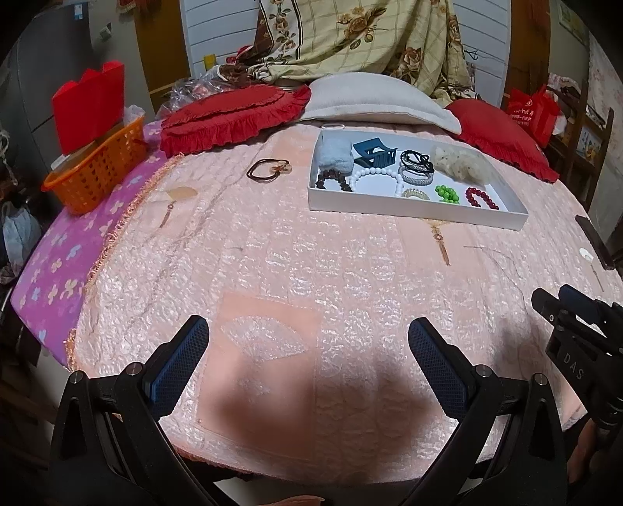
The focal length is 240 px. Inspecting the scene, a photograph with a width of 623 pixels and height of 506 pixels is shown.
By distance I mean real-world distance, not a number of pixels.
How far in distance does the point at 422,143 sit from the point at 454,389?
1.501ft

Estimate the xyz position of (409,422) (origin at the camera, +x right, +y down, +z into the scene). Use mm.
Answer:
(77, 129, 139)

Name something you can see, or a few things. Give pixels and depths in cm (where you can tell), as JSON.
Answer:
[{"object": "white tray", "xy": [413, 213], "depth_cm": 28.1}, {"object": "brown hair tie", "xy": [269, 169]}, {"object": "orange basket", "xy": [94, 171]}, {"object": "grey pillow", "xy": [378, 99], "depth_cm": 44.9}]

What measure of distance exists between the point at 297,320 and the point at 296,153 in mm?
319

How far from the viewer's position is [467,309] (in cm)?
19.7

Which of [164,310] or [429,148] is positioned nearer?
[164,310]

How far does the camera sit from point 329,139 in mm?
359

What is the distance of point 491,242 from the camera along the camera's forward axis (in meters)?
0.253

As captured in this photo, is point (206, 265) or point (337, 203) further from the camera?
point (337, 203)

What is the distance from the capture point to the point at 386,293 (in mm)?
218

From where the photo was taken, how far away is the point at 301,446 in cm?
13.5

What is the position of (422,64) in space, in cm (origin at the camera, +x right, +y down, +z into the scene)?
(51.0, -84.7, 72.4)

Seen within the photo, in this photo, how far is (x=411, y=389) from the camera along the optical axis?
0.157m

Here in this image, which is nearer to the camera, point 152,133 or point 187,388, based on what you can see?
point 187,388

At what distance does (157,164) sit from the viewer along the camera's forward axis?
17.95 inches

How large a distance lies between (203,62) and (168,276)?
4.215 feet

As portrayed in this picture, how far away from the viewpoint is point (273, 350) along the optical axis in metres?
0.188

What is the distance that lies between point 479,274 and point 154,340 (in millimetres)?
352
